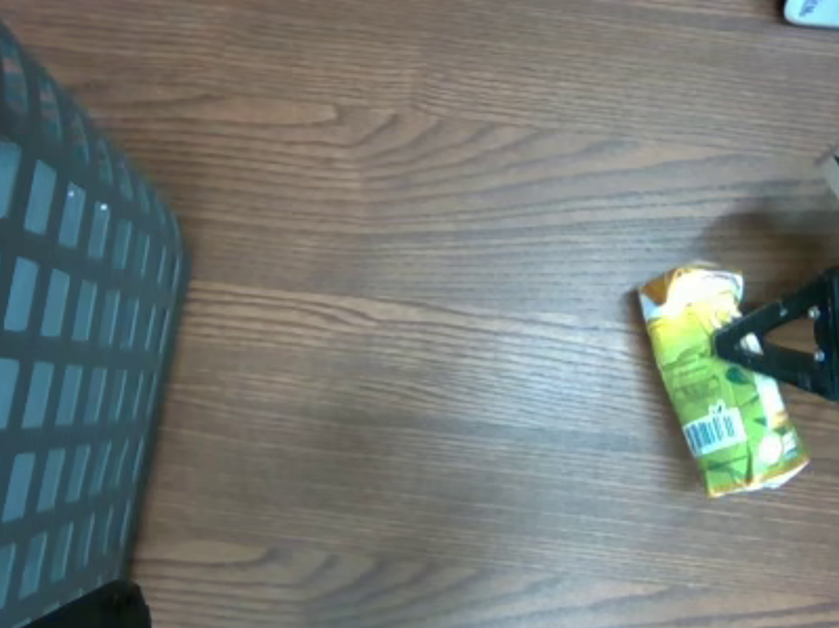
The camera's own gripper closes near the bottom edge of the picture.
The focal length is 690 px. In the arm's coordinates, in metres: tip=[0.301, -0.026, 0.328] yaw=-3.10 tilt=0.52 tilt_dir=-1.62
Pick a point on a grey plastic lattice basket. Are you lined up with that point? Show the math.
Grey plastic lattice basket: pixel (5, 263)
Spot straight below the gripper: (465, 467)
Gap right in the image ~ -0.159 m
Gap up in the image ~ 0.081 m
Image right, in the arm's axes = (cos(yaw), sin(yaw)) = (cos(-3.10), sin(-3.10)) = (-0.999, -0.042)
Image up, in the arm's axes = (-sin(yaw), cos(yaw)) = (0.042, -0.999)
Move = gap right * image right + gap up * image up = -0.159 * (-0.999, -0.042) + 0.081 * (0.042, -0.999) = (0.162, -0.074) m
Target = tip + move = (0.301, -0.026) + (0.162, -0.074) = (0.463, -0.100) m
Length of the move = sqrt(0.162**2 + (-0.074)**2) = 0.178 m
Lined up (within 0.02 m)? 0.178 >= 0.02, so no
